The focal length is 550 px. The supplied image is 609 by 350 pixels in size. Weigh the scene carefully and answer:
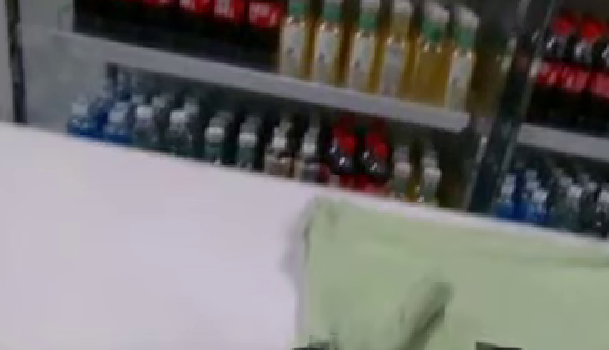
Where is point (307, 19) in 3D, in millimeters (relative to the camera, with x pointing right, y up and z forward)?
(12, 330, 1204)

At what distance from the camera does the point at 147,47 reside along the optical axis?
119.6 centimetres

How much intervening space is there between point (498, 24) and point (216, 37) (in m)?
0.59

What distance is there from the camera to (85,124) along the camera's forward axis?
128.4 centimetres

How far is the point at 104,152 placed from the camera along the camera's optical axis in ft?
1.72

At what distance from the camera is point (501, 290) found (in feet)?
1.35

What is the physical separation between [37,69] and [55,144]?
0.84 metres

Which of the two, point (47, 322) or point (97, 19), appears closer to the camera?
point (47, 322)

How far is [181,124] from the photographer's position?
4.150 ft

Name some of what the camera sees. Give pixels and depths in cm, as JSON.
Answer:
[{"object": "shirt", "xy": [589, 342], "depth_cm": 36.7}]

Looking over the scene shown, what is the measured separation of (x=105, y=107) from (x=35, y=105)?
13.8cm

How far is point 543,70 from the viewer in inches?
45.57

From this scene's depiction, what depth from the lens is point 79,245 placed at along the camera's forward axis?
0.40 metres

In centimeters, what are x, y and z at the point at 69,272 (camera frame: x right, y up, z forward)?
(-14.9, -6.3, 36.8)

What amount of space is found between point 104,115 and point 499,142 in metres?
0.88

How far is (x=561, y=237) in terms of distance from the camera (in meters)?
0.50

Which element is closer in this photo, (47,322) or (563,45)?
(47,322)

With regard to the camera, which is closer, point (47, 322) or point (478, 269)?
point (47, 322)
